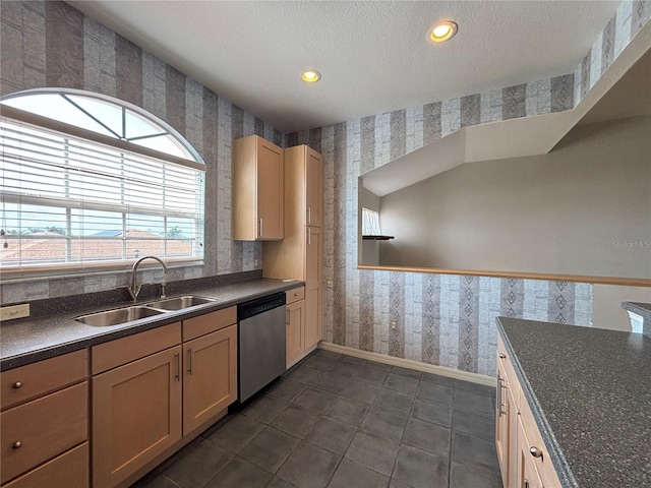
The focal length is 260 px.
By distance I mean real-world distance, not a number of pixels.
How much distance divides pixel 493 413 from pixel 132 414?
8.30 feet

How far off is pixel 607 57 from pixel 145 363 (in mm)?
3377

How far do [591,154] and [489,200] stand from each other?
122cm

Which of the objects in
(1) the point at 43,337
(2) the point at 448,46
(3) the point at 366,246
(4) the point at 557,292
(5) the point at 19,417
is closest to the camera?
(5) the point at 19,417

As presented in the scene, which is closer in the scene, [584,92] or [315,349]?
[584,92]

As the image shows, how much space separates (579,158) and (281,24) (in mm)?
4022

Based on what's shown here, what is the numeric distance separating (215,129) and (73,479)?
2.54 meters

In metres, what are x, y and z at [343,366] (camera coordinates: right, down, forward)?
(0.20, 1.35, 2.85)

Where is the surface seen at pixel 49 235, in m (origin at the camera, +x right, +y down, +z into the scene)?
(-1.65, -0.05, 1.55)

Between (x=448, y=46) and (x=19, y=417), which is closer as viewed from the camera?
(x=19, y=417)

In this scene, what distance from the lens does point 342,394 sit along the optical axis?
232 centimetres

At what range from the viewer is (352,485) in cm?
146

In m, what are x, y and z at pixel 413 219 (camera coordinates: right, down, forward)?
(1.58, -0.45, 4.65)

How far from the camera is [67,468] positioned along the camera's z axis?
3.72ft

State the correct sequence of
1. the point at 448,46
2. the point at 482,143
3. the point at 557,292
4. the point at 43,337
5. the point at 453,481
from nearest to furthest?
the point at 43,337 < the point at 453,481 < the point at 448,46 < the point at 557,292 < the point at 482,143

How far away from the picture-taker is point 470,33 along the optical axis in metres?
1.76

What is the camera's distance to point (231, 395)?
1983mm

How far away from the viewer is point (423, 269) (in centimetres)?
280

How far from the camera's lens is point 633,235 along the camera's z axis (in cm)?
318

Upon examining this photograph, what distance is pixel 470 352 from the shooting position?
8.48ft

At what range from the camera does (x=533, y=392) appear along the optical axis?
2.64 feet

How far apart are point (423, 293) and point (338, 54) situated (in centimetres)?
235

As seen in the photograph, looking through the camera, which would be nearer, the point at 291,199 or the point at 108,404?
the point at 108,404
